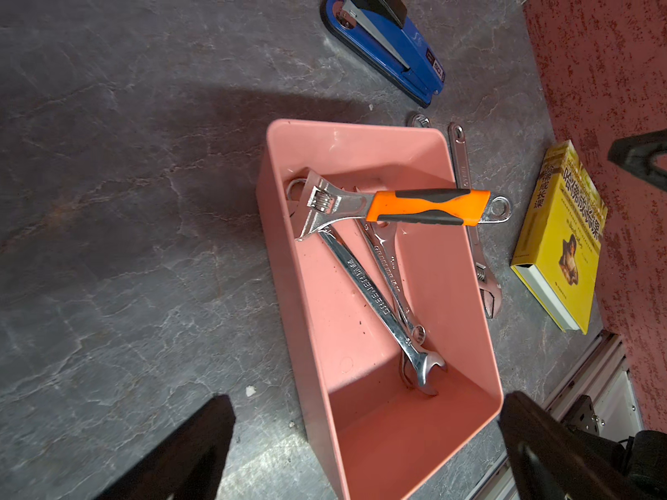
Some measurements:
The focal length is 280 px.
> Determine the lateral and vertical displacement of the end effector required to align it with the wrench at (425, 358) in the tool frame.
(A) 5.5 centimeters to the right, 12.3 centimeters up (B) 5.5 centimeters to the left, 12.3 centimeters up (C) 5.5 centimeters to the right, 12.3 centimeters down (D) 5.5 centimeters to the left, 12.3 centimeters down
C
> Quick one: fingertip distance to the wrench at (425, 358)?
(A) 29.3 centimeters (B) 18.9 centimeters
B
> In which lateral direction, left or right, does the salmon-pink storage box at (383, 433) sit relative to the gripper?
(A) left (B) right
B
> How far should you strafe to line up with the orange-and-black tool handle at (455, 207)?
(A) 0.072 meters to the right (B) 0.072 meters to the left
A
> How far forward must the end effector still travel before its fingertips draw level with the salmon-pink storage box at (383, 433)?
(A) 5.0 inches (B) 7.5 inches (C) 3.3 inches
C
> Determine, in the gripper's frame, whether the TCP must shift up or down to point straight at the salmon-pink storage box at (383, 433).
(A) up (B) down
B
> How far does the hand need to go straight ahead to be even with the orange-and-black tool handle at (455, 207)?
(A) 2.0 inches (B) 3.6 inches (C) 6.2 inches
C
